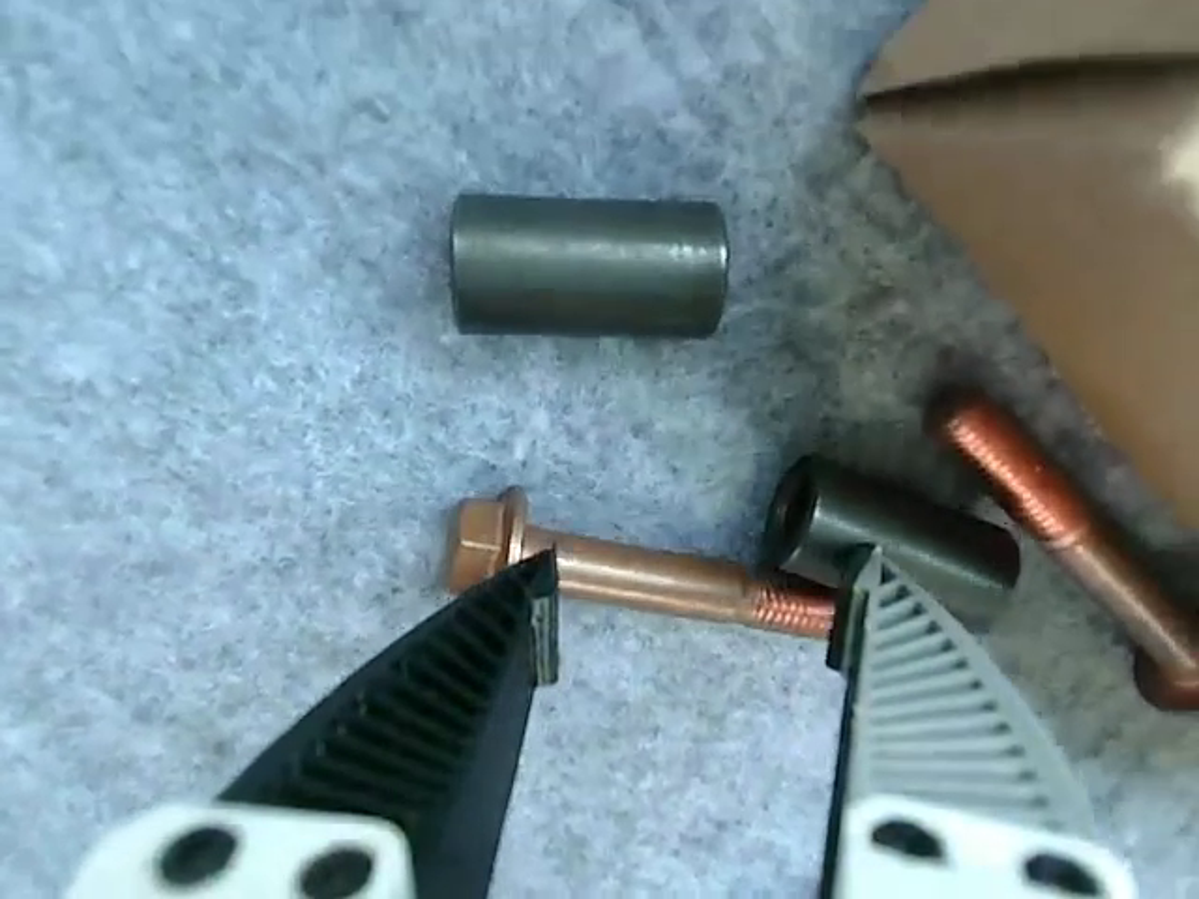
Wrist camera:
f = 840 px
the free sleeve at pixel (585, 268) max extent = 1.3 inches
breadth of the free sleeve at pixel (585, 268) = 0.7 inches
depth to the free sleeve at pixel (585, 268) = 4.0 inches
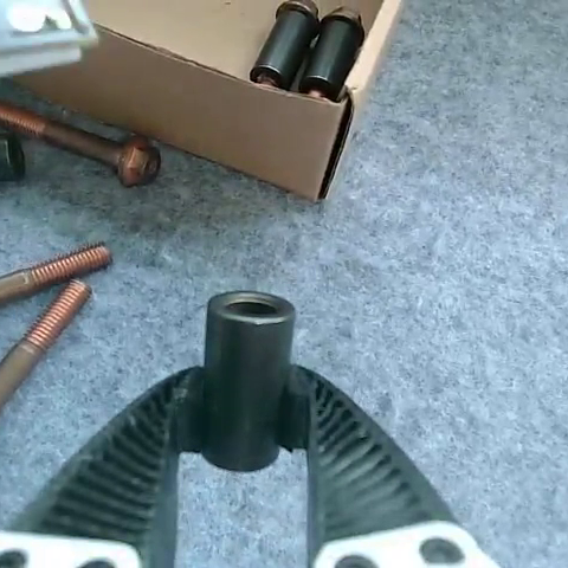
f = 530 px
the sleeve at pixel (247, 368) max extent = 1.6 inches
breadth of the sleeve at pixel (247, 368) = 0.7 inches
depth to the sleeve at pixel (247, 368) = 4.4 inches
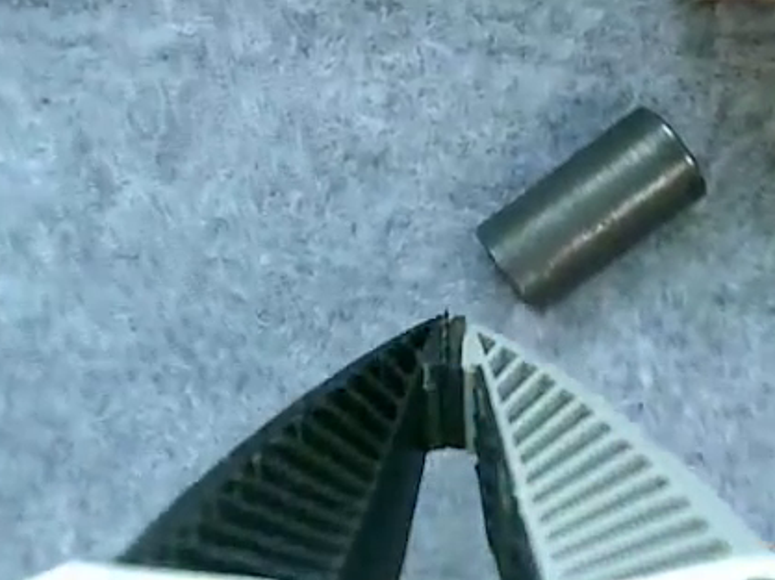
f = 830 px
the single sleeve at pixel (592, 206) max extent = 1.3 inches
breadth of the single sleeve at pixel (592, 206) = 0.6 inches
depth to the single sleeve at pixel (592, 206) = 4.9 inches
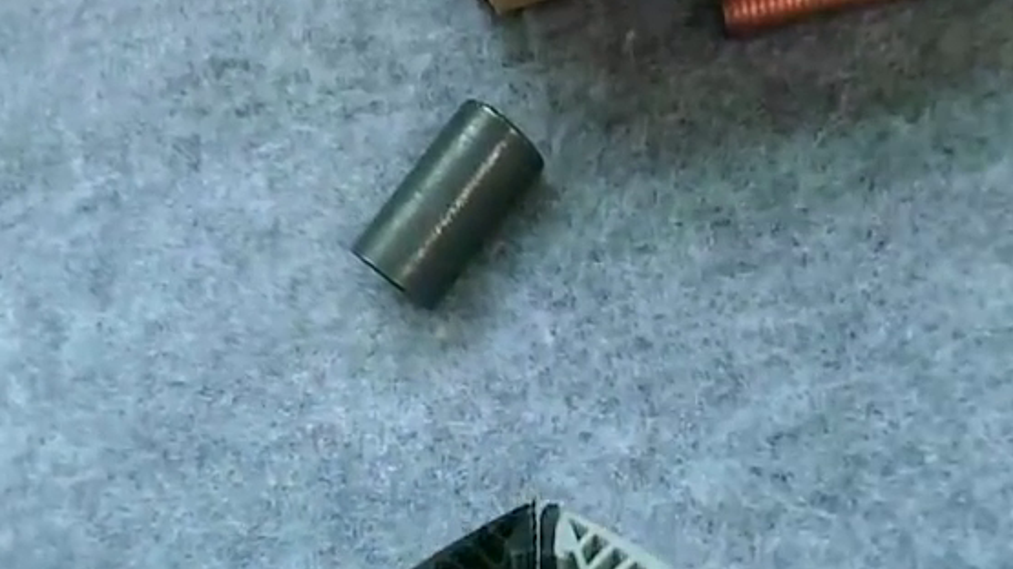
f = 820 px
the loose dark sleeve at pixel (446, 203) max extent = 1.3 inches
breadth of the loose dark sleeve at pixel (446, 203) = 0.7 inches
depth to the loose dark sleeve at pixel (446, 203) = 5.5 inches
